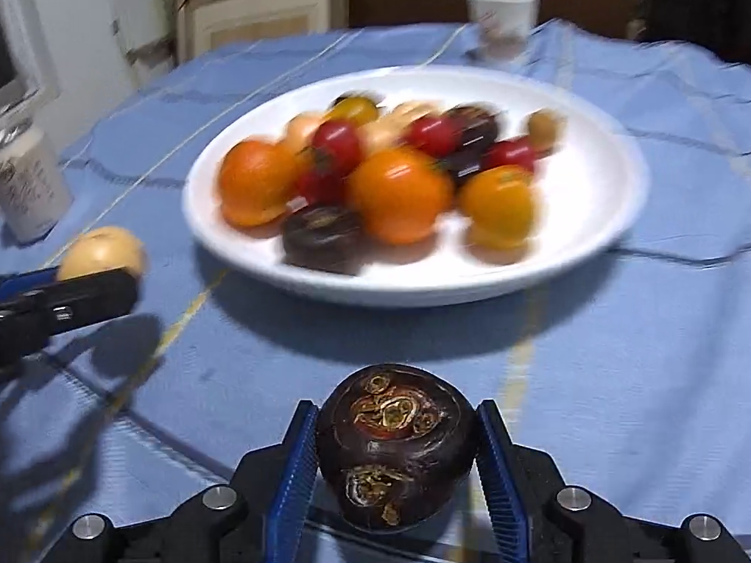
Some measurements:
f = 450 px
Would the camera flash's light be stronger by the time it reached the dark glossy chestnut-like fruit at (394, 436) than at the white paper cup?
Yes

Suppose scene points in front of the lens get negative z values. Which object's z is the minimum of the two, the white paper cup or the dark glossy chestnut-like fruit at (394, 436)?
The white paper cup

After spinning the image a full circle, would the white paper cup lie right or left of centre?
Right

